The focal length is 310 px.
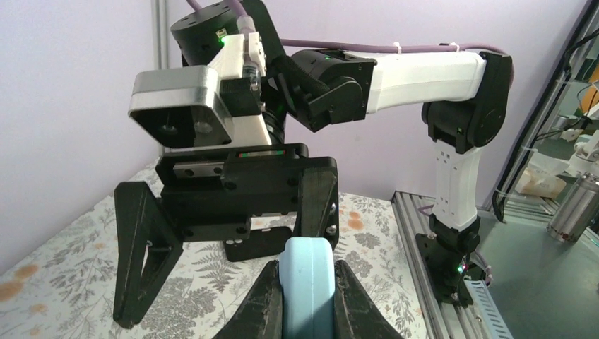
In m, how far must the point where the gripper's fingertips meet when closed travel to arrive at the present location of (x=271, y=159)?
0.106

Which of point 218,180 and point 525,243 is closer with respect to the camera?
point 218,180

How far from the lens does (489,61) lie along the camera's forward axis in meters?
0.360

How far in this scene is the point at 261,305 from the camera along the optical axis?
65 mm

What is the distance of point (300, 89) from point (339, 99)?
0.115 ft

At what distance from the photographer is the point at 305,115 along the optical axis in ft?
0.897

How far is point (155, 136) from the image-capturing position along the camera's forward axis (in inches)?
6.52

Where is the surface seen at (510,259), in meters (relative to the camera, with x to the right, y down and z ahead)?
(0.498, 0.216, 0.719)

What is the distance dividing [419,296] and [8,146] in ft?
2.437

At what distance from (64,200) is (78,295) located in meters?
0.214

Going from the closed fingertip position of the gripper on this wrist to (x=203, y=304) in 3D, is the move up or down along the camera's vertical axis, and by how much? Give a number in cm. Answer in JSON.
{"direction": "down", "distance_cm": 18.7}

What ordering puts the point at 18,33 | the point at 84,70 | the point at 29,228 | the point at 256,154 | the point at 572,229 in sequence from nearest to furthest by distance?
the point at 256,154 < the point at 18,33 < the point at 29,228 < the point at 84,70 < the point at 572,229

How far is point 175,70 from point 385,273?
59.1 cm

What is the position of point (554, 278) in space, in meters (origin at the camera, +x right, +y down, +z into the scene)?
(0.569, 0.247, 0.679)

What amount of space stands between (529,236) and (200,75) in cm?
97.4

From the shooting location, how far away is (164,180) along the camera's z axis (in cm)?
20.9

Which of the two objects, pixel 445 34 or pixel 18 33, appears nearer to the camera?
pixel 18 33

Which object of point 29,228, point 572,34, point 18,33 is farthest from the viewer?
point 572,34

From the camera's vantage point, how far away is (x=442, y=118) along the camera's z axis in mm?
436

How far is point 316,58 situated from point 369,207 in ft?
2.026

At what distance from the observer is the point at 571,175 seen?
109.2 centimetres

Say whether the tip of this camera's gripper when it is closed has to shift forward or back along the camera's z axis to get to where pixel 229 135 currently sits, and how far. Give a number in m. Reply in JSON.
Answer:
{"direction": "forward", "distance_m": 0.075}

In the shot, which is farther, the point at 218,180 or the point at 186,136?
the point at 218,180

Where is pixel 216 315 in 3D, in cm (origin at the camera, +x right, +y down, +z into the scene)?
(-13.3, 23.2, 48.1)

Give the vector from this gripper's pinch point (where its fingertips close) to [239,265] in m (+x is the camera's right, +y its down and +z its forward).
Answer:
(-0.118, 0.151, 0.487)

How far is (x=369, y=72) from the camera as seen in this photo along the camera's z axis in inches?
11.24

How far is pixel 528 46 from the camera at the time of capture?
73.9 centimetres
